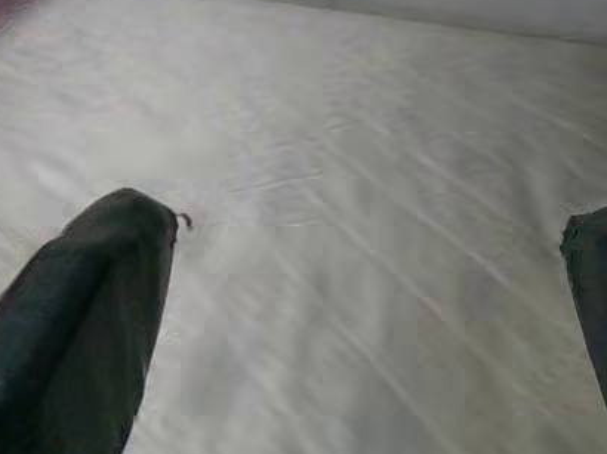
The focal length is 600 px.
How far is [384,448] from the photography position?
0.485m

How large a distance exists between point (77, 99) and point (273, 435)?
2.060ft

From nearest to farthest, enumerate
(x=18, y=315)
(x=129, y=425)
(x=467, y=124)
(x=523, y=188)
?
1. (x=18, y=315)
2. (x=129, y=425)
3. (x=523, y=188)
4. (x=467, y=124)

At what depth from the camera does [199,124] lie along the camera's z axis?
859 millimetres

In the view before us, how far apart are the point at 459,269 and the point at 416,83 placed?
1.507ft

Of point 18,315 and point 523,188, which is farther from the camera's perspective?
point 523,188

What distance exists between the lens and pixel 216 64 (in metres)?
1.023

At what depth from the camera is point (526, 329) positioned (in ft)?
1.953

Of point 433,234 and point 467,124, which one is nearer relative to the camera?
point 433,234

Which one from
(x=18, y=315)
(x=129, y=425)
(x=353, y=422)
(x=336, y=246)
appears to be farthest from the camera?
(x=336, y=246)

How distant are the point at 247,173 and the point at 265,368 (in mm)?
306

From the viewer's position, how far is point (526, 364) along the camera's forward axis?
0.561 meters

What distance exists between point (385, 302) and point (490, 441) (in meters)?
0.166

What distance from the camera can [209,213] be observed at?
70.3cm

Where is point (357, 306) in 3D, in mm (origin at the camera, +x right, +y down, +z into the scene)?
(54, 79, 604)

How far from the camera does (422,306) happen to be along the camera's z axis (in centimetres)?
60.9

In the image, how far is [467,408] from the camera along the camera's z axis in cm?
52.0

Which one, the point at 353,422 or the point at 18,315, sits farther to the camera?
the point at 353,422

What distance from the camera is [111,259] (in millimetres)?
75

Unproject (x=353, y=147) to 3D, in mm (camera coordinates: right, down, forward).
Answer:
(69, -111, 835)

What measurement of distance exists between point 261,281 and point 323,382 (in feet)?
0.441

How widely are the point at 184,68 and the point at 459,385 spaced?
0.700m

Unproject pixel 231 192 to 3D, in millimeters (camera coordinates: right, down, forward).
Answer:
(-87, -42, 736)
